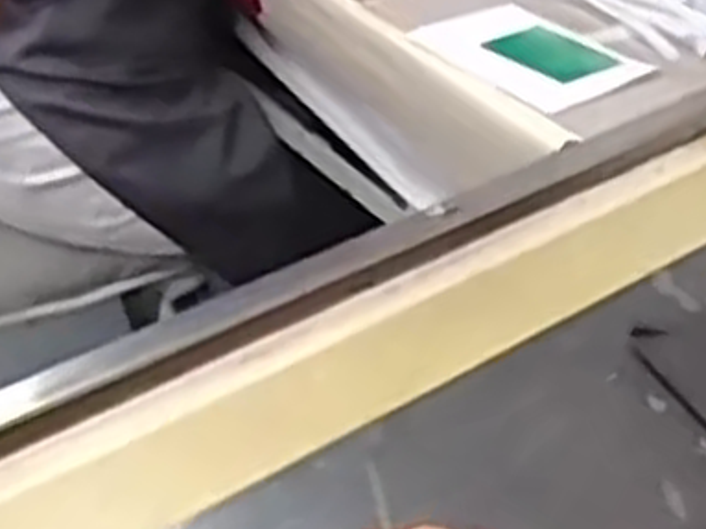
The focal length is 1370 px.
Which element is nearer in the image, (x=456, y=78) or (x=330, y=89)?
(x=456, y=78)

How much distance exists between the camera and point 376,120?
1094mm

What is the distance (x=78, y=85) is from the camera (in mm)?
1191

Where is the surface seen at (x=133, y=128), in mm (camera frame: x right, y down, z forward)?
(-181, -115, 1234)

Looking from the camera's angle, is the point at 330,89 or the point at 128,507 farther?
the point at 330,89

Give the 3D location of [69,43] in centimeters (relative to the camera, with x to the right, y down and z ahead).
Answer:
(-22.2, -17.7, 117.8)

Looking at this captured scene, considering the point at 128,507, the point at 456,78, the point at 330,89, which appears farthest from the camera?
the point at 330,89

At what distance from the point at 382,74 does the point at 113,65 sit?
281mm

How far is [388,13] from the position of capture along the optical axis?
3.385 ft

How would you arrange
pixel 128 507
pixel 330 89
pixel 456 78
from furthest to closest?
pixel 330 89 → pixel 456 78 → pixel 128 507

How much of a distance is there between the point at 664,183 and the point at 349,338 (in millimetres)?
157

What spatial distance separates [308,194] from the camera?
129.4 cm

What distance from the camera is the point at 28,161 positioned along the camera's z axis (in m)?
1.231

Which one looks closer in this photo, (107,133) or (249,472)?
(249,472)

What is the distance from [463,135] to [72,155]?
0.406 metres

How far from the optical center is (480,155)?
927 mm

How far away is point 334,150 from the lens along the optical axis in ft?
3.897

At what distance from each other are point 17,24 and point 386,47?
0.318 m

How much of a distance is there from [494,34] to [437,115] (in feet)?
0.245

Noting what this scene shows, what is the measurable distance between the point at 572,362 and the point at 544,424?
31 millimetres

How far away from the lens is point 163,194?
1.237 m

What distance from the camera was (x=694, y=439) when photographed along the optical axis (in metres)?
0.411

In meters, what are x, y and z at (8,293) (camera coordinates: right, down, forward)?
(-0.299, 0.028, 1.308)
